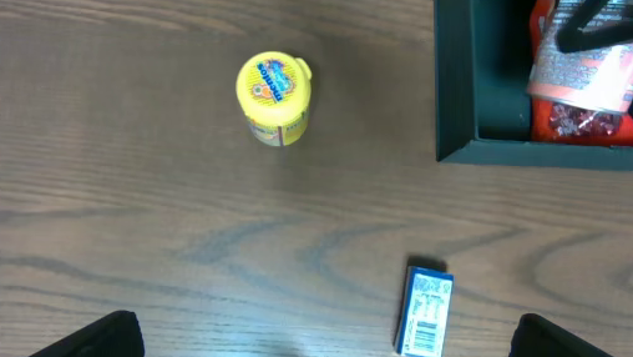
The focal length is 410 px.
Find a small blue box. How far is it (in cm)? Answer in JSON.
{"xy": [429, 283], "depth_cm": 35.5}
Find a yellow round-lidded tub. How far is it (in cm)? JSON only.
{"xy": [274, 86], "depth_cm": 30.0}
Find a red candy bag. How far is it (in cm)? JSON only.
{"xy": [567, 124], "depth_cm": 36.7}
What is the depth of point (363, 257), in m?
0.378
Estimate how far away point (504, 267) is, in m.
0.385
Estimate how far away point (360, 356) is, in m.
0.365
